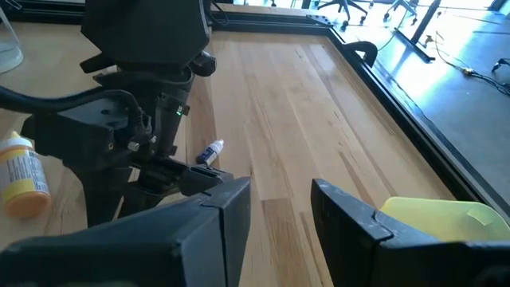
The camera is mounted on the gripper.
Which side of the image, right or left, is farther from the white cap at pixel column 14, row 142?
right
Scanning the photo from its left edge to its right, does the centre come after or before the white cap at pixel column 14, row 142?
after
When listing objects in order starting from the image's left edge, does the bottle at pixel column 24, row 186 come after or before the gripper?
before
